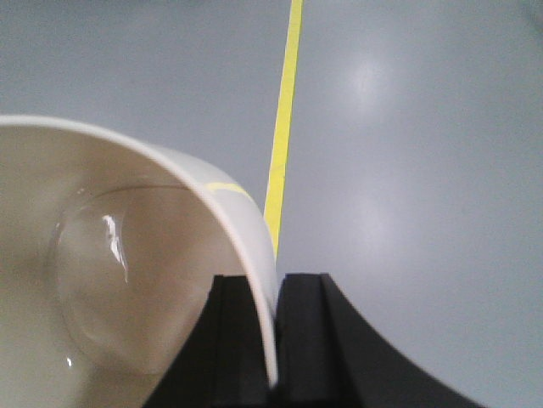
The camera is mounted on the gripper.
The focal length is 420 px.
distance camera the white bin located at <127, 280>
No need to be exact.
The depth is 8 inches.
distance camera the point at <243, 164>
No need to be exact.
The depth is 57 inches.
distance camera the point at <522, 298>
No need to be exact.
The depth is 44 inches.
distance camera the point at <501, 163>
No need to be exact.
The depth is 57 inches.
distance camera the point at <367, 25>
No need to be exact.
The depth is 80 inches.
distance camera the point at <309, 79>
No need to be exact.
The depth is 69 inches.
